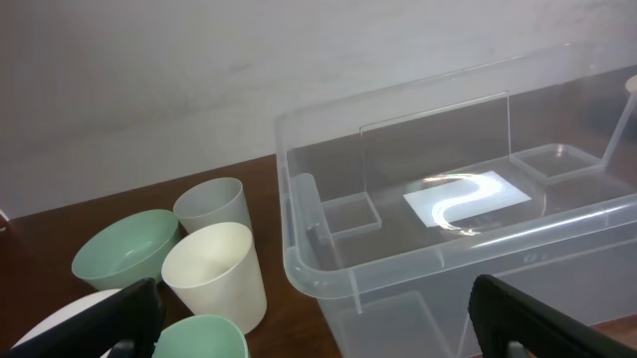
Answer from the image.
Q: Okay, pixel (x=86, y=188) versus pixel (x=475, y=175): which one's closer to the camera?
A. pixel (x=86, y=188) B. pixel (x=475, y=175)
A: B
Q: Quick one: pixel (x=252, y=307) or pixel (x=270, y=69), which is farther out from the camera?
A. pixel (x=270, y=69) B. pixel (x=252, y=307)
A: A
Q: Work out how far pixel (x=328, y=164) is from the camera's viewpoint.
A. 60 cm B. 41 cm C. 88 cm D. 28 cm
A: B
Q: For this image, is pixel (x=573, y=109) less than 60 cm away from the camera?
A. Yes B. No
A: A
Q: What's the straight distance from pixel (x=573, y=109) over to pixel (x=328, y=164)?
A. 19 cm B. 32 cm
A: B
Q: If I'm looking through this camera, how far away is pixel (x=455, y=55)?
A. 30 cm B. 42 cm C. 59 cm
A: C
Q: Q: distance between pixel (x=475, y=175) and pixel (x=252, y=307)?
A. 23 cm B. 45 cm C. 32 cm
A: C
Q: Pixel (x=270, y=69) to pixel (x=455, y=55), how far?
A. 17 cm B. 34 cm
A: B
